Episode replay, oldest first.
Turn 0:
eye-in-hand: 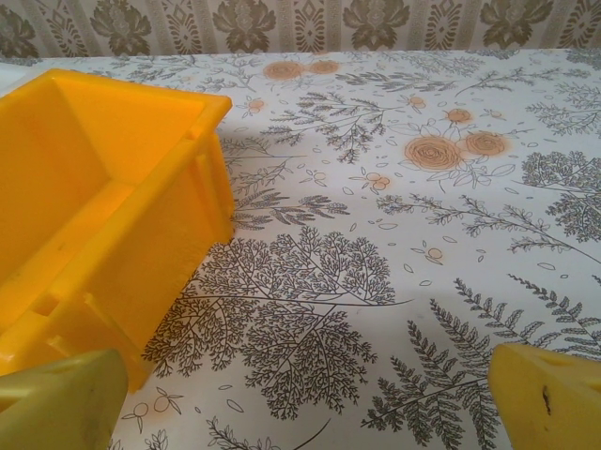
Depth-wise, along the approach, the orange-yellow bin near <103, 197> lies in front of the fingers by 165 millimeters.
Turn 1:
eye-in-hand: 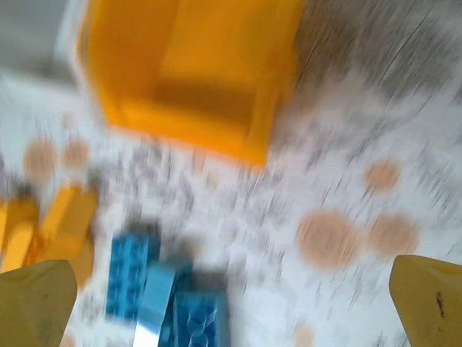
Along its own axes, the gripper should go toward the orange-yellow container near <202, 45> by 20 millimeters left and 41 millimeters up.
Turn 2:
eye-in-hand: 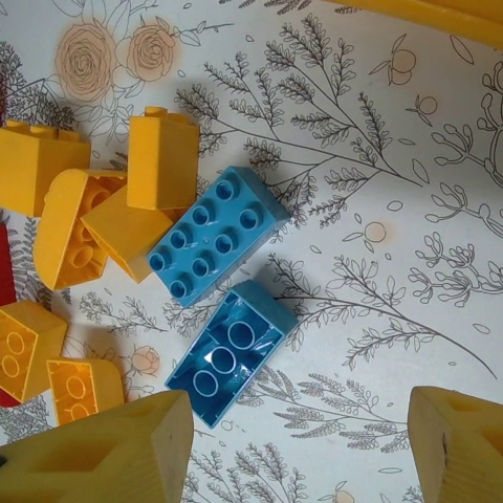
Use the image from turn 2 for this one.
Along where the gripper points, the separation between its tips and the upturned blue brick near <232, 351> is 77 millimeters.
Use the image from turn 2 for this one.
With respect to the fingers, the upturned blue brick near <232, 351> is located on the left.
